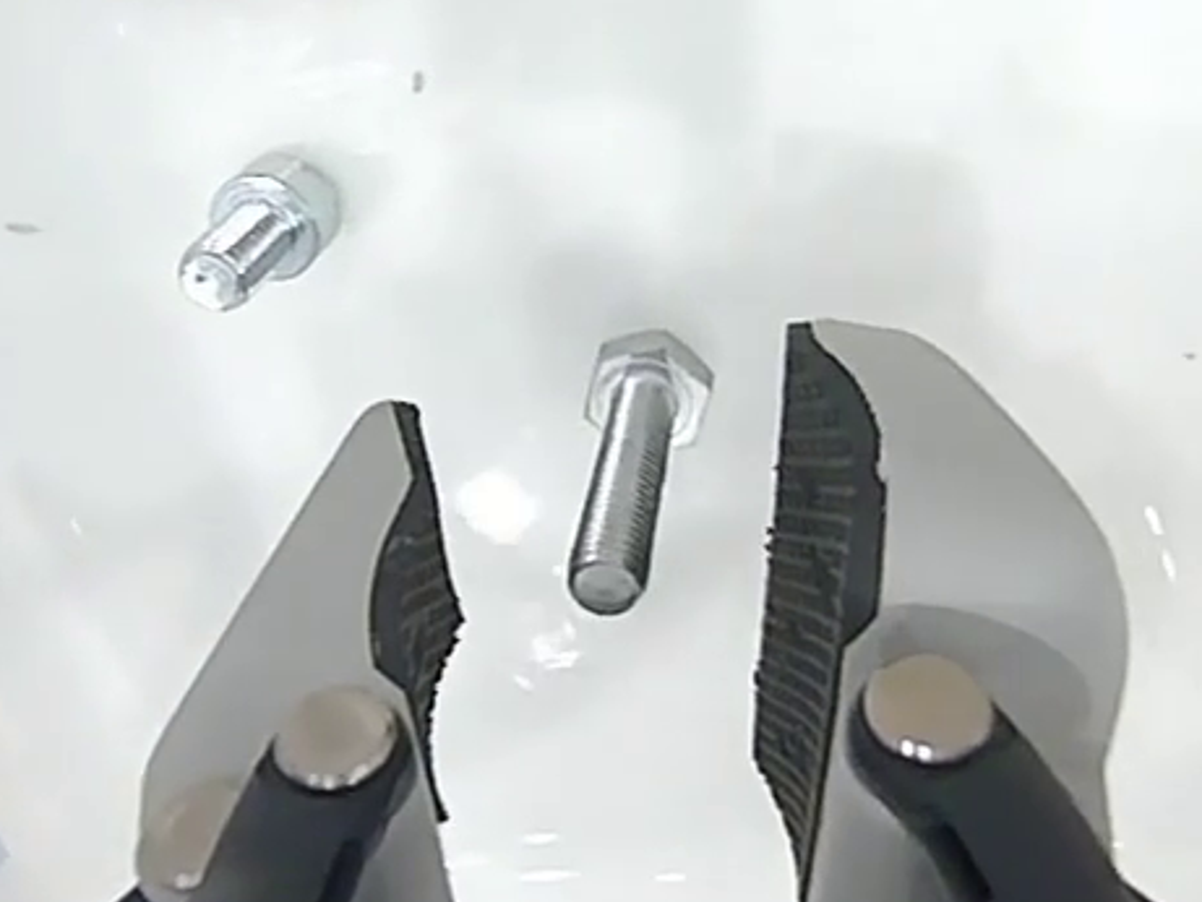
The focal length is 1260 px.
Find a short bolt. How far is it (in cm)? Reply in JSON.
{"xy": [256, 228], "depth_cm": 14.1}
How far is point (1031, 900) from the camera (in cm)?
7.6
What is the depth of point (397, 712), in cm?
8.9
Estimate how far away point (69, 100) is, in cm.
14.2
